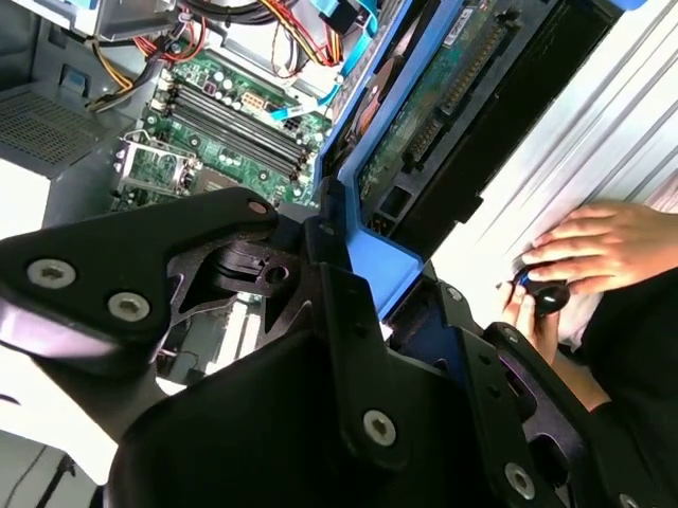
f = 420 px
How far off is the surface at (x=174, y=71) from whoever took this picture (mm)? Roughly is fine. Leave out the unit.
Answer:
379
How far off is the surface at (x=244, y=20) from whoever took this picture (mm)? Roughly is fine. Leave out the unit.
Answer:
328
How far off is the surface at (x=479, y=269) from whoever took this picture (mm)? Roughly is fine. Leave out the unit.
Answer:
522
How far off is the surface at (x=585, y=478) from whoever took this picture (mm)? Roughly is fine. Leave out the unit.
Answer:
88
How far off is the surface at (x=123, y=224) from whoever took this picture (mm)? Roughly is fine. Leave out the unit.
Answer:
83
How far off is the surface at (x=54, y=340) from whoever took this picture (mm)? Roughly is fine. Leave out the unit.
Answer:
63
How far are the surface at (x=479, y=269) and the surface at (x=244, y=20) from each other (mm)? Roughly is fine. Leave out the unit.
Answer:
377
